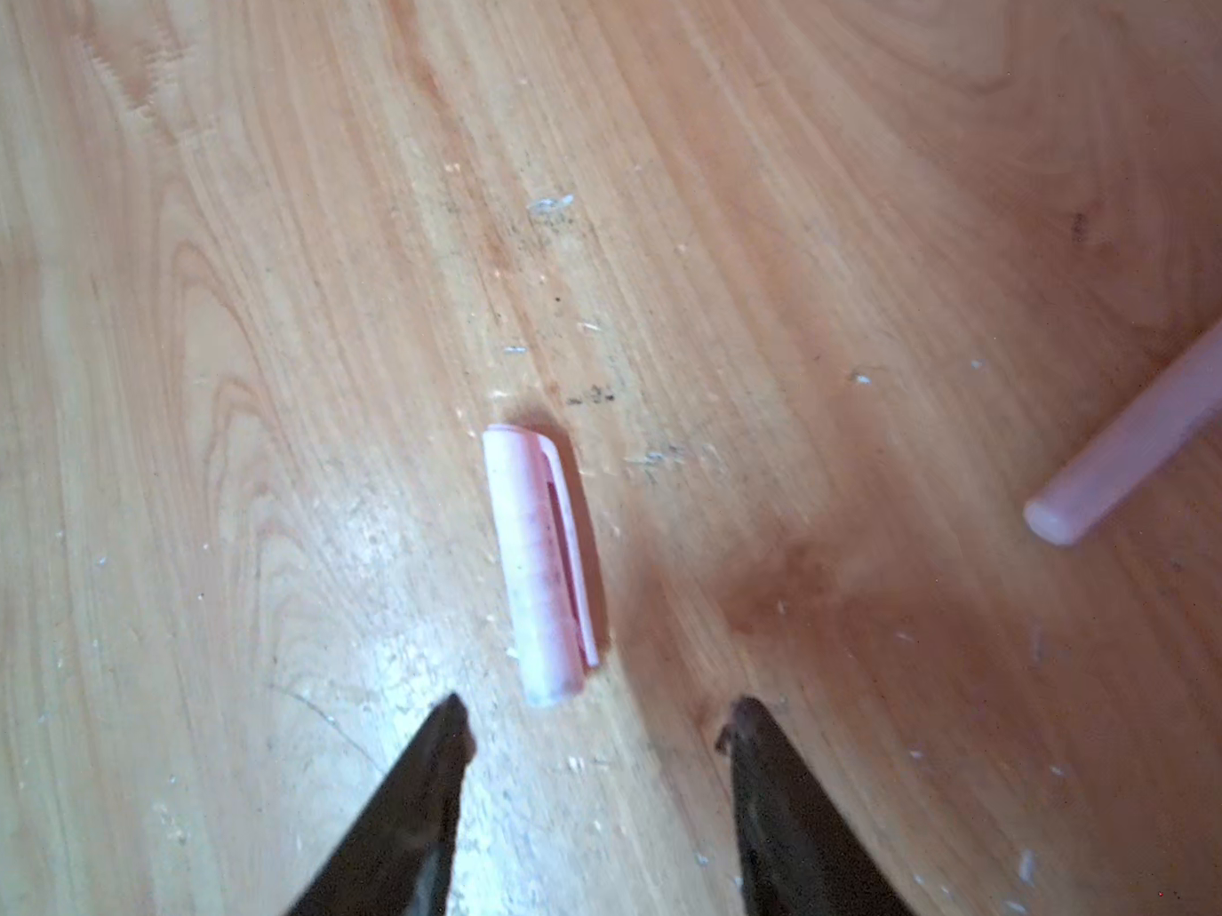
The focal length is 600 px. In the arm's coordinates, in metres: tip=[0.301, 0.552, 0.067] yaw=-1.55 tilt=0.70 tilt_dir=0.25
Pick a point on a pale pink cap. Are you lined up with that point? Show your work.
Pale pink cap: pixel (523, 462)
Going straight down, the gripper lands at: (624, 671)
Error right in the picture ≈ -0.022 m
Error up in the picture ≈ 0.043 m
Picture right, in the arm's axes = (cos(yaw), sin(yaw)) = (cos(-1.55), sin(-1.55)) = (0.021, -1.000)
Picture up, in the arm's axes = (-sin(yaw), cos(yaw)) = (1.000, 0.021)
Move = error right * picture right + error up * picture up = -0.022 * (0.021, -1.000) + 0.043 * (1.000, 0.021) = (0.043, 0.023) m
Goal = tip + move = (0.301, 0.552) + (0.043, 0.023) = (0.344, 0.575) m
Distance to move = sqrt(0.043^2 + 0.023^2) = 0.049 m
Lined up (within 0.02 m)? 0.049 >= 0.02, so no
